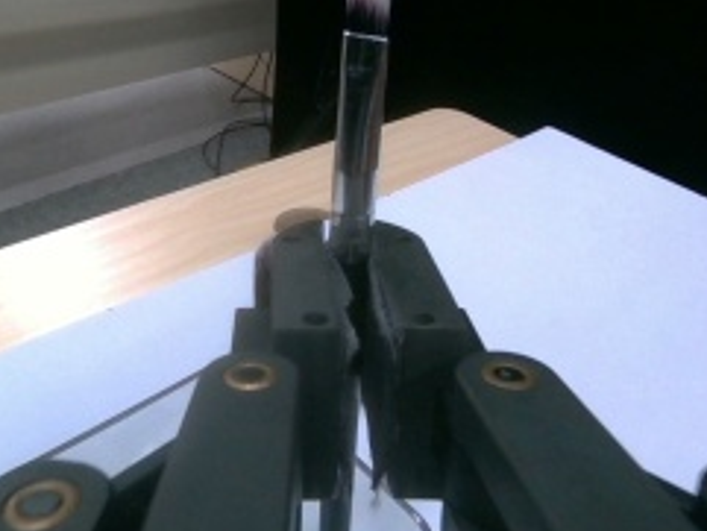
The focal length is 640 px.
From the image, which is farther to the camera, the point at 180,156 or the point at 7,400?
the point at 180,156

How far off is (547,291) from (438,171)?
163 millimetres

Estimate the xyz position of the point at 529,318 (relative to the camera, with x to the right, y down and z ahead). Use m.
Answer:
(0.090, 0.027, 0.346)

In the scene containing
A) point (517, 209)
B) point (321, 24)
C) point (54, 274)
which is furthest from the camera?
point (321, 24)

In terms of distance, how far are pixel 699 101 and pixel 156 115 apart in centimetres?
142.9

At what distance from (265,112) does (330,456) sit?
201.8cm

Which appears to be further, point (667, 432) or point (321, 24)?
point (321, 24)

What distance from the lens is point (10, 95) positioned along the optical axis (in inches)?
49.84

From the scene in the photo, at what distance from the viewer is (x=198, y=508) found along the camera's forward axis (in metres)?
0.053

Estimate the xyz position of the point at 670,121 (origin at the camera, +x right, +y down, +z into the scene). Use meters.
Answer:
(0.460, -0.212, 0.977)

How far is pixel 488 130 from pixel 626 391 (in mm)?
316

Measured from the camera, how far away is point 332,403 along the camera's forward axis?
80 millimetres

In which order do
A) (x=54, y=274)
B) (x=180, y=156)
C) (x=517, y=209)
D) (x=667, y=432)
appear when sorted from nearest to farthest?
(x=667, y=432), (x=54, y=274), (x=517, y=209), (x=180, y=156)

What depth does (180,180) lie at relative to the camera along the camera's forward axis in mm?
1687

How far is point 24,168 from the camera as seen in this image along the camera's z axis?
5.010 ft

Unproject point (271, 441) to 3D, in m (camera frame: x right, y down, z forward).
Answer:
(-0.008, 0.017, 0.061)

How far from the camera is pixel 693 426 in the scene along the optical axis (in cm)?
30.4

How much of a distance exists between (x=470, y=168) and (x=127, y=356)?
0.288m

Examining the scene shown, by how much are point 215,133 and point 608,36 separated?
120.7 cm

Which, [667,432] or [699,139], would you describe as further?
[699,139]

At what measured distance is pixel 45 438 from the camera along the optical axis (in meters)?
0.238

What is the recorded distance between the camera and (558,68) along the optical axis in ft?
3.537

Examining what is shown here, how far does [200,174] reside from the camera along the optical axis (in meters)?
1.732
